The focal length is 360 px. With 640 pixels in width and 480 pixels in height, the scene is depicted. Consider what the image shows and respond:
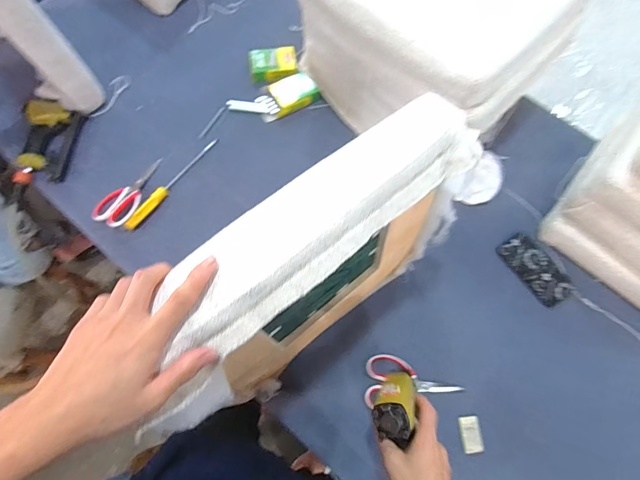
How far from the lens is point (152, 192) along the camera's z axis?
837mm

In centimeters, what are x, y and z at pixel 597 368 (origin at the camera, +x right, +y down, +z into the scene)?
(57.0, 26.3, 74.5)

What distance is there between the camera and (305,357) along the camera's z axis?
737mm

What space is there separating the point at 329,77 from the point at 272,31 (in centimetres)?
29.6

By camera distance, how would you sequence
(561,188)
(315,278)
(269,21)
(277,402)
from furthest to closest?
1. (269,21)
2. (561,188)
3. (277,402)
4. (315,278)

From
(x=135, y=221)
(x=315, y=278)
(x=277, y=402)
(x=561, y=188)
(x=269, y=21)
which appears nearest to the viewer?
(x=315, y=278)

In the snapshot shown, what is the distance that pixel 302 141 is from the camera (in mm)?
943

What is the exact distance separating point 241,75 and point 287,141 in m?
0.24

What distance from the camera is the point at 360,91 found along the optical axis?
815mm

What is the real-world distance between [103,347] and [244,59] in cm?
92.8

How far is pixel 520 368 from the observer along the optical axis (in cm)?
78.3

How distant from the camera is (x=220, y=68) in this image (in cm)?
99.9

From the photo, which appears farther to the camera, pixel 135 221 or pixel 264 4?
pixel 264 4

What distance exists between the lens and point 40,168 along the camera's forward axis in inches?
33.84

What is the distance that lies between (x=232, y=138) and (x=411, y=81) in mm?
448

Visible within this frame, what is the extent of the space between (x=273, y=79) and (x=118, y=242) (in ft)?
1.87

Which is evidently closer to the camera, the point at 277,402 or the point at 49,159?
the point at 277,402

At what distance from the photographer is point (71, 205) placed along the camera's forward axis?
2.744 feet

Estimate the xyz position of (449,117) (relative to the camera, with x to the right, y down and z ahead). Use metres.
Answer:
(0.152, -0.144, 0.426)

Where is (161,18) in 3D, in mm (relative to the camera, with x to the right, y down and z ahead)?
(-465, -649, 1063)

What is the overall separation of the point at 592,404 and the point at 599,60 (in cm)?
118.6

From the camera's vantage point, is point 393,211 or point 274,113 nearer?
point 393,211

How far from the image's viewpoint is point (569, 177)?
900mm
